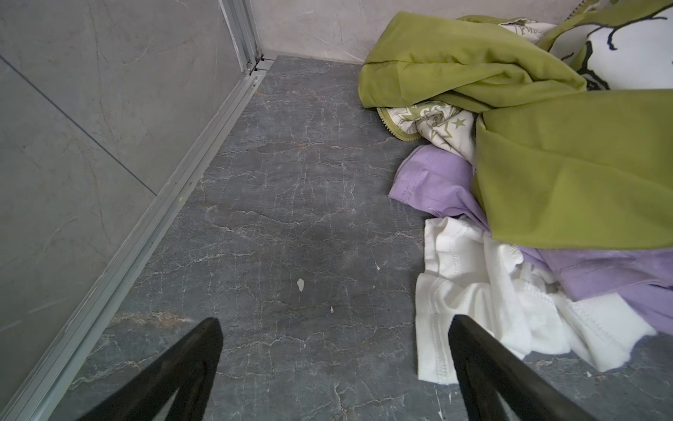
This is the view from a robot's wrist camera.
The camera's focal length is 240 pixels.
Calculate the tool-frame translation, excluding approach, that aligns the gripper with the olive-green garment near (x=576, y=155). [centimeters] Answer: right by 15.8 cm, up by 4.4 cm
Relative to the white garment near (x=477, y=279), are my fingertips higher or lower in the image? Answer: lower
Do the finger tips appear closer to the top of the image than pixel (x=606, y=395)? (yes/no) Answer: yes
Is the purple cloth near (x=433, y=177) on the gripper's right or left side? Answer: right
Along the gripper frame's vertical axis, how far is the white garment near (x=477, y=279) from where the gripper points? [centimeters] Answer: down by 5.7 cm
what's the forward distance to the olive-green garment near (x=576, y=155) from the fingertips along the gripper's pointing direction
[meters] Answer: approx. 0.086 m
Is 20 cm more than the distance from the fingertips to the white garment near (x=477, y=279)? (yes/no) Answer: yes
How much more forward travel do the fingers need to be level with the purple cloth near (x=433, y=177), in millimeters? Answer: approx. 155 mm
